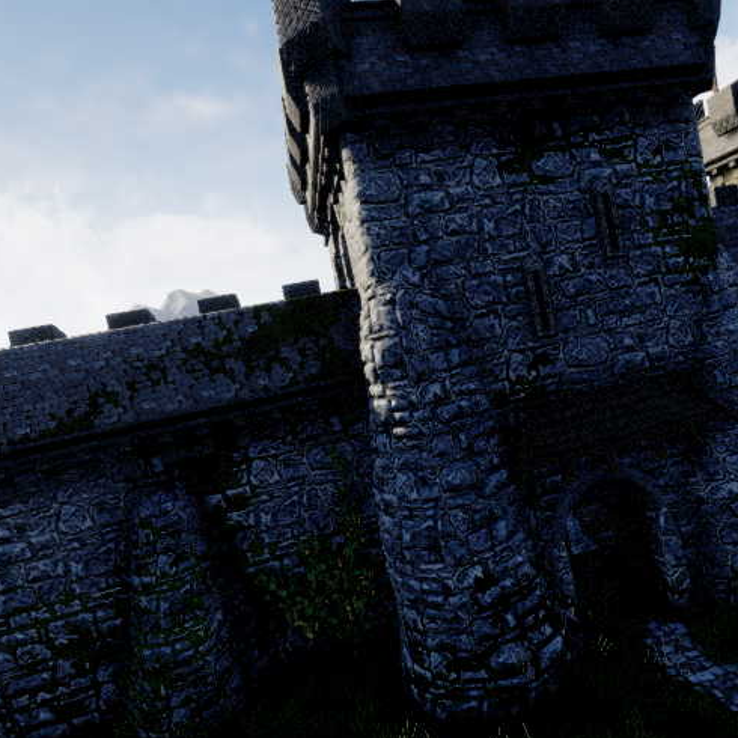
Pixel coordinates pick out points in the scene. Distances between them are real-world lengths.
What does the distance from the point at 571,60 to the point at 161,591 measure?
16.8 metres

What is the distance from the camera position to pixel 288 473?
1441 centimetres

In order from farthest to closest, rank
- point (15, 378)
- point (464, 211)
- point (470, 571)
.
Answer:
point (15, 378)
point (464, 211)
point (470, 571)

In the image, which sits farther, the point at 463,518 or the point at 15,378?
the point at 15,378

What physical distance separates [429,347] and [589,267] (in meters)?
4.96

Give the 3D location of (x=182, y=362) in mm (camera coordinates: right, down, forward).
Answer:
(-4992, -201, 13447)

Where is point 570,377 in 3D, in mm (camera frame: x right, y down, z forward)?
(5225, 212, 12155)

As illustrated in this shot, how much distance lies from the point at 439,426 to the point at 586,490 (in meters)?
5.56

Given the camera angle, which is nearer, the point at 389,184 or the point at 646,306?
the point at 389,184

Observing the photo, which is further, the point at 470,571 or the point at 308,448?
the point at 308,448

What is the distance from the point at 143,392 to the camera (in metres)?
13.4

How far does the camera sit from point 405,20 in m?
10.4

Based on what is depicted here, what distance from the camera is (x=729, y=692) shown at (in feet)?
32.9

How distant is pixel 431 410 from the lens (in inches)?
435

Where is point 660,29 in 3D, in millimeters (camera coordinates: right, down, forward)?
(7569, -8811, 11653)

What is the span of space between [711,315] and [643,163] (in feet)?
14.9

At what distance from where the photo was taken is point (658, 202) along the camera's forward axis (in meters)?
12.3

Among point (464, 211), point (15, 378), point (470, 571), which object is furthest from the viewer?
point (15, 378)

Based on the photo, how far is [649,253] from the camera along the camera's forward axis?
12344 mm

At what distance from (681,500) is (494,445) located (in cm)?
584

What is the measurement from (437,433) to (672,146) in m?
10.1

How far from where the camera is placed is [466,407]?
11.2 metres

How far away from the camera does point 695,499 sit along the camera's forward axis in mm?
12629
